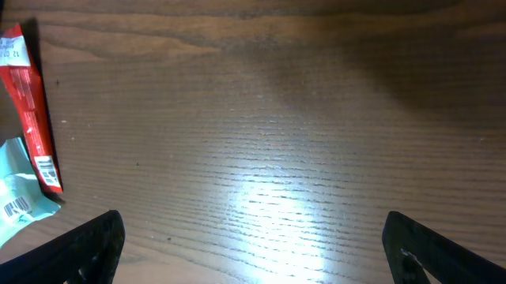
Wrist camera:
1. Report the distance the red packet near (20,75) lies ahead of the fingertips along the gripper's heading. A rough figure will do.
The red packet near (20,75): 15 centimeters.
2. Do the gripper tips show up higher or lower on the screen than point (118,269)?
In the image, the gripper tips appear higher than point (118,269).
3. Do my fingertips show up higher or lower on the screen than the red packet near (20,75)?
In the picture, the fingertips appear lower than the red packet near (20,75).
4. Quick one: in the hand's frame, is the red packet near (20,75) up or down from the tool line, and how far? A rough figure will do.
It's 3 centimeters up in the gripper's frame.
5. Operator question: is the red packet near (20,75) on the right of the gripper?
No
